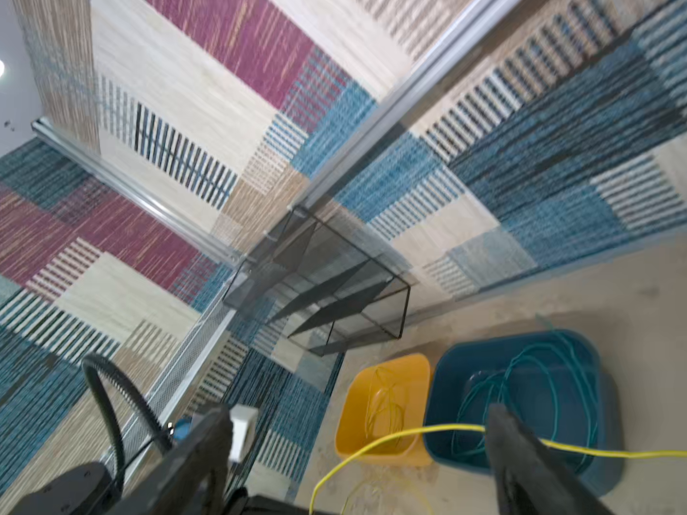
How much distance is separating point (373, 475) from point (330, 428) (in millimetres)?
224

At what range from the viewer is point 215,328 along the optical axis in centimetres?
80.7

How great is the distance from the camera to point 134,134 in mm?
709

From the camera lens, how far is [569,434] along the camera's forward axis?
15.34 inches

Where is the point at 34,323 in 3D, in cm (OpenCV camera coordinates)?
(-62.5, 12.3, 70.5)

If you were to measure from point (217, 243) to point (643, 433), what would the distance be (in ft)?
3.000

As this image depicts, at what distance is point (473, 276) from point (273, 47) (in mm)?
525

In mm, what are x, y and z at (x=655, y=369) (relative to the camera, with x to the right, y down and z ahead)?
(349, 116, 355)

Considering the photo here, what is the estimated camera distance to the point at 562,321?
0.476m

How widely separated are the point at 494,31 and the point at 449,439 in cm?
52.3

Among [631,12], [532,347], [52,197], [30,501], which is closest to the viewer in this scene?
[30,501]

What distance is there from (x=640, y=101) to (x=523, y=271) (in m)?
0.312

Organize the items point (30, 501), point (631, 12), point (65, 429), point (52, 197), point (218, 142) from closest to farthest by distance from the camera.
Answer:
point (30, 501) < point (631, 12) < point (218, 142) < point (65, 429) < point (52, 197)

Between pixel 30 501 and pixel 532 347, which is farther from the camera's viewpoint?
pixel 532 347

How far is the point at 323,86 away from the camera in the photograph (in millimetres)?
480

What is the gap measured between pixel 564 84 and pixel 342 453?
2.160 ft

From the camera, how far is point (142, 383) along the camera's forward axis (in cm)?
77.3

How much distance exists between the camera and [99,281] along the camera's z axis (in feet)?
2.580

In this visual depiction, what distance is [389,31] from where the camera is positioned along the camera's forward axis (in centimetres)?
39.5

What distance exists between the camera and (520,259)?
58.5 cm

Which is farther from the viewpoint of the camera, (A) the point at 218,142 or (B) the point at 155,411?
(B) the point at 155,411

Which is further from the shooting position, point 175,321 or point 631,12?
point 175,321

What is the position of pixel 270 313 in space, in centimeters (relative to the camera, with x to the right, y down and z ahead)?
(-21.1, 15.0, 98.4)
